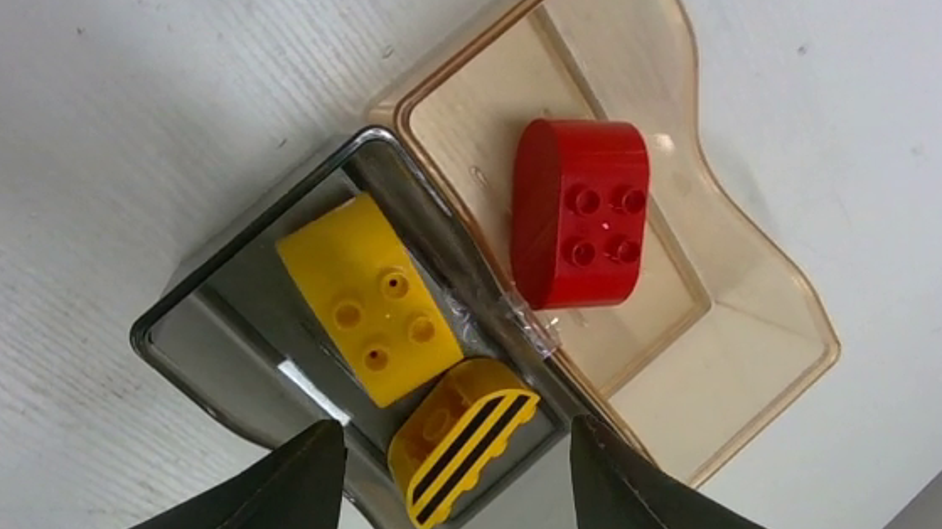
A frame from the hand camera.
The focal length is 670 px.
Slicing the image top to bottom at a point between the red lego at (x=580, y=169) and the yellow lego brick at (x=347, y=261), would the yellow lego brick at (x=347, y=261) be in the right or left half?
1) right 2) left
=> 2)
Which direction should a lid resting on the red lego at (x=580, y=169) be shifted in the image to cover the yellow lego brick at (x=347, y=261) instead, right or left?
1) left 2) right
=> 1)
